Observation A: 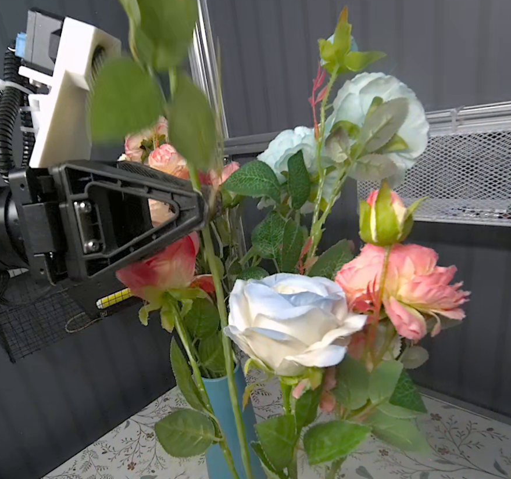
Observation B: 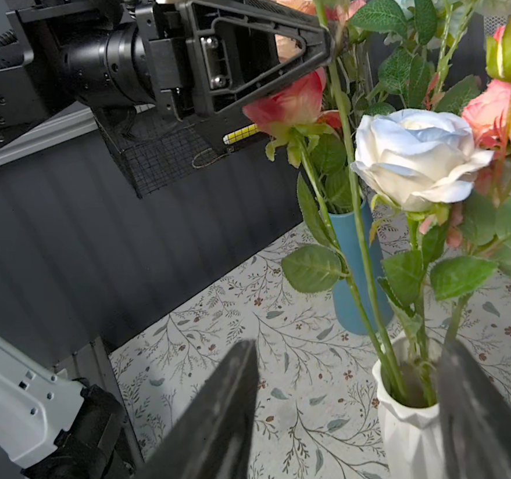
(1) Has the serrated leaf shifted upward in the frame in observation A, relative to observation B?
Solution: No.
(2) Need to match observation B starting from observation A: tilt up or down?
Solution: Down.
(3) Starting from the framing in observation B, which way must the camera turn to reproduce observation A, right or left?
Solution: Right.
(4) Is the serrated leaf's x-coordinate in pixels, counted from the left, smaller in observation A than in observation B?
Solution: Yes.
